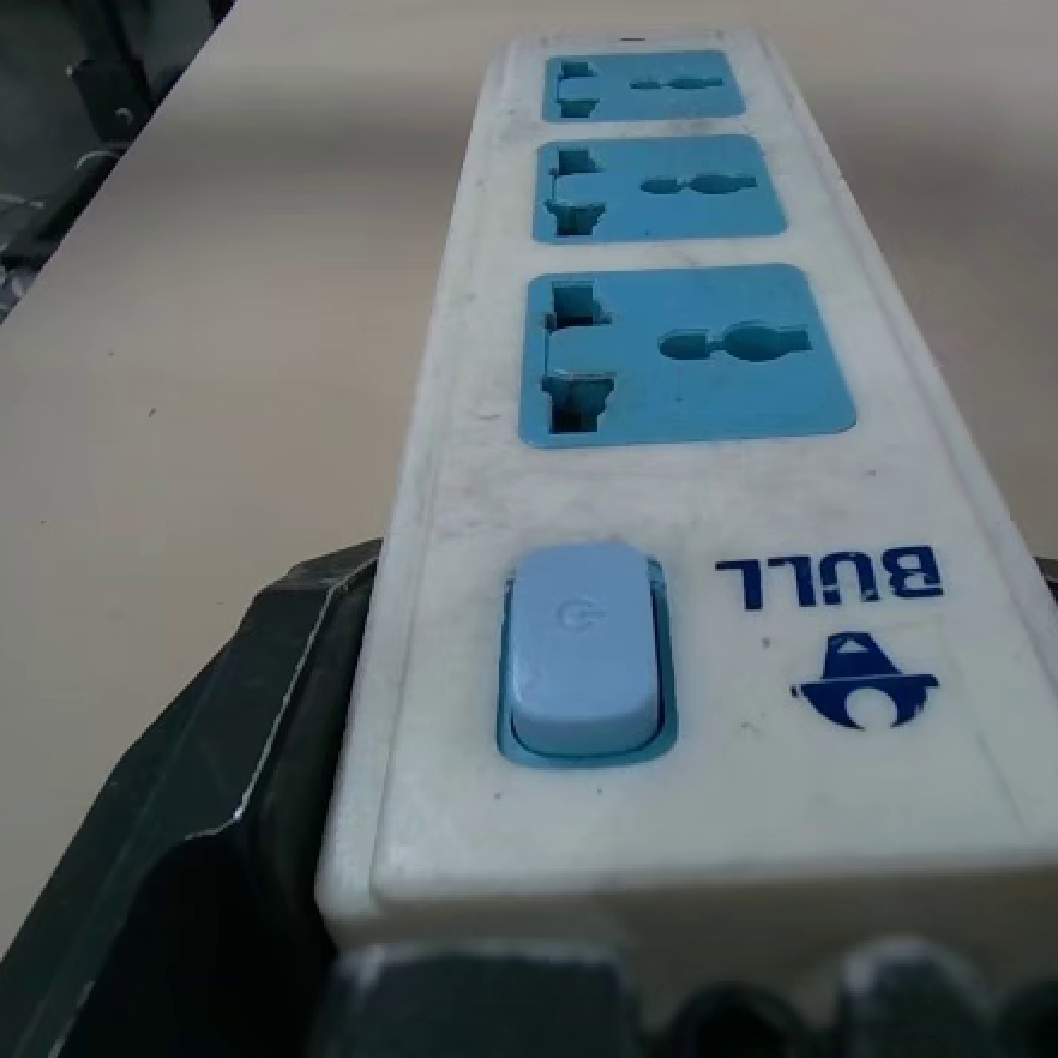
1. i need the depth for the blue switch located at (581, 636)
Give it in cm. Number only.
6.6
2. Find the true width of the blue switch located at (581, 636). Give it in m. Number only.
0.011
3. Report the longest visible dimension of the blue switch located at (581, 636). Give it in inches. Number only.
0.6
